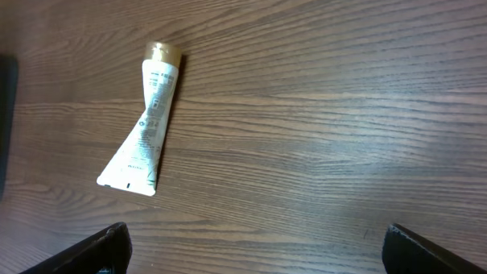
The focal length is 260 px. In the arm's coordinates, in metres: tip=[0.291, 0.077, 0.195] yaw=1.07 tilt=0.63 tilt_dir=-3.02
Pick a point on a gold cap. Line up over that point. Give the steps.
Gold cap: at (163, 52)
Spot straight below the gripper: (329, 185)
Offset right in the image ≈ -0.202 m
Offset up in the image ≈ 0.167 m
Image right, in the arm's axes = (cos(yaw), sin(yaw)) = (cos(1.07), sin(1.07)) = (0.480, 0.877)
Image up, in the arm's axes = (-sin(yaw), cos(yaw)) = (-0.877, 0.480)
Move = offset right · image right + offset up · image up = -0.202 · (0.480, 0.877) + 0.167 · (-0.877, 0.480) = (-0.243, -0.097) m
Target = tip + move = (0.291, 0.077) + (-0.243, -0.097) = (0.048, -0.020) m
Length of the move = √((-0.243)² + (-0.097)²) = 0.262 m
Lined up already (within 0.02 m)? 0.262 ≥ 0.02, so no
